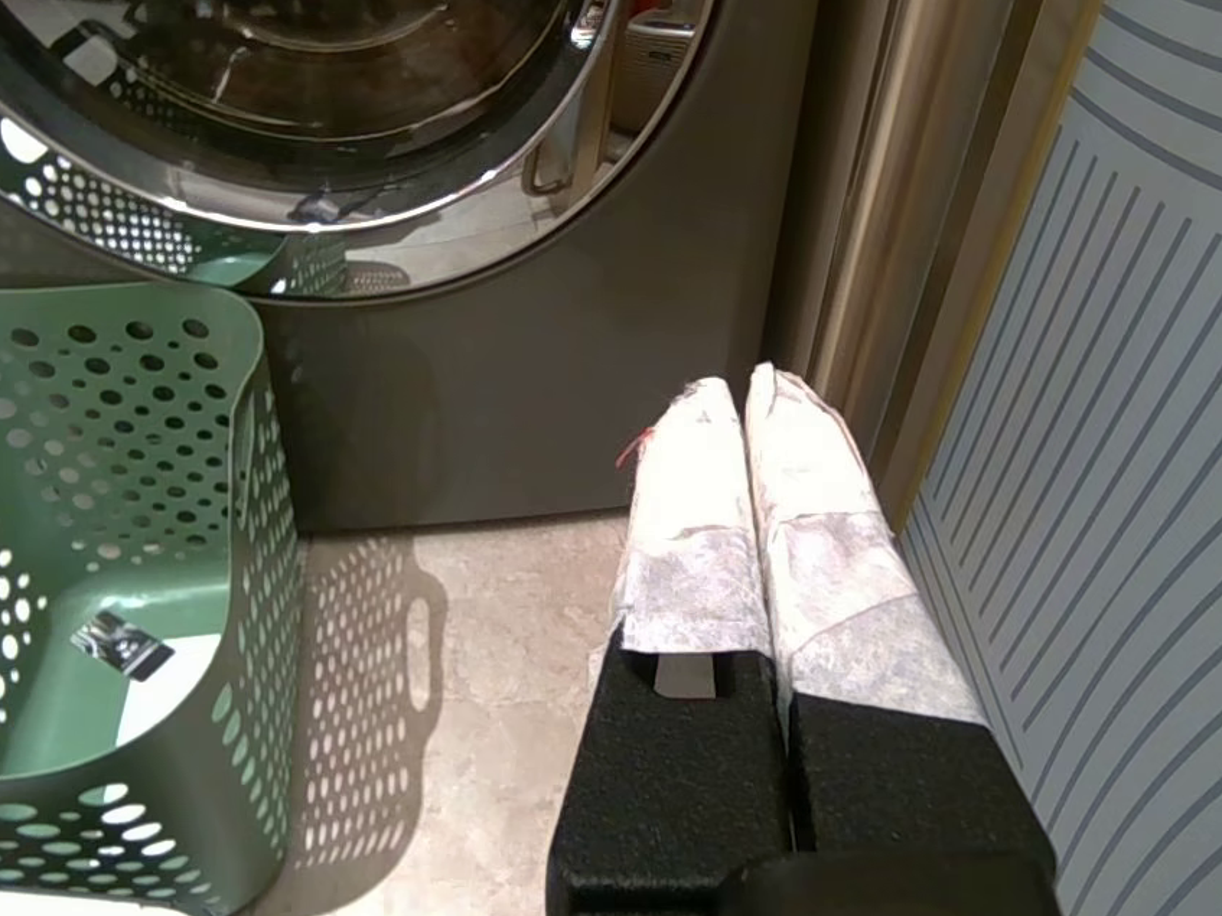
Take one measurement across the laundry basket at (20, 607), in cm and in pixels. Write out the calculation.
Physical size ≈ 39.1 cm
Edge pixels: (20, 290), (20, 889)
Apparent size = 889 − 290 = 599 px
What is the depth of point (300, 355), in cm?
72.5
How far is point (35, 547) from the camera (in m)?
0.77
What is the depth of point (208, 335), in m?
0.69
